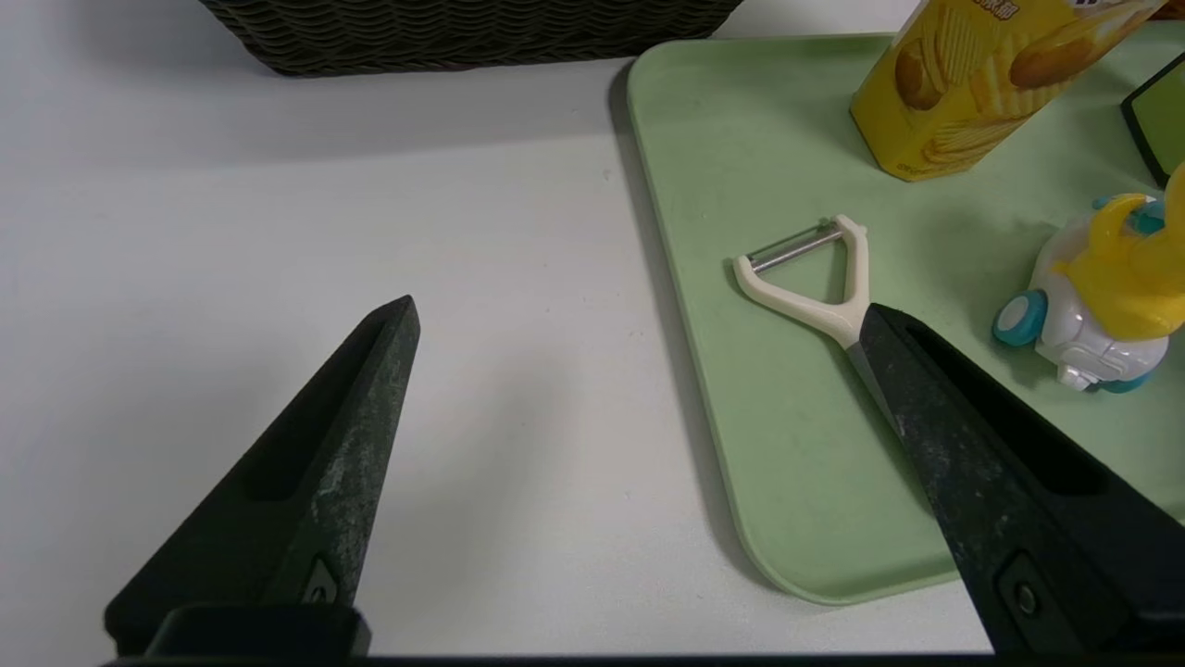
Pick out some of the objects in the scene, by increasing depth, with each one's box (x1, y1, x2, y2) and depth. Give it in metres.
1. white yellow toy: [993, 166, 1185, 393], 0.235 m
2. yellow snack box: [851, 0, 1166, 181], 0.246 m
3. green tray: [629, 24, 1185, 604], 0.299 m

